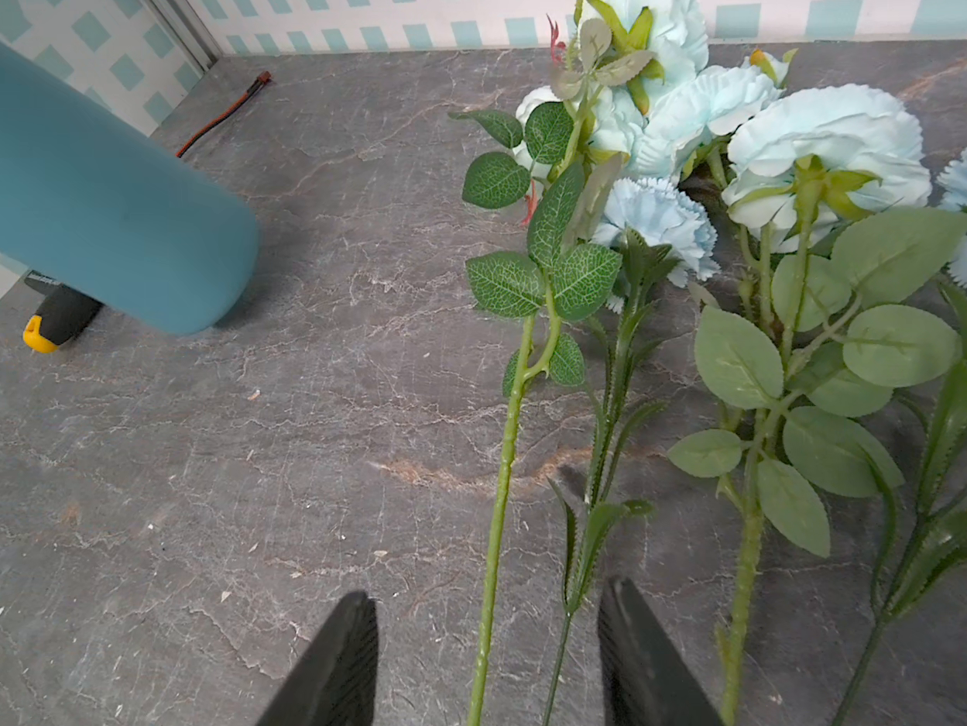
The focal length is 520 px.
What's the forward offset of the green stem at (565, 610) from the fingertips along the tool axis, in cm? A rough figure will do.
approximately 7 centimetres
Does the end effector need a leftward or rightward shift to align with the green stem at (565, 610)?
right
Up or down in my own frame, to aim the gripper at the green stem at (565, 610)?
down
